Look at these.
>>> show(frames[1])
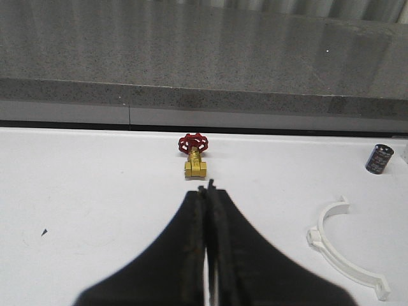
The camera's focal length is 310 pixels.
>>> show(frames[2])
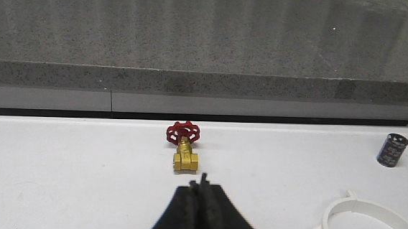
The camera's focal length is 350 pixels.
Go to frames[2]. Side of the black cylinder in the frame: right.
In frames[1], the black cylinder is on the right.
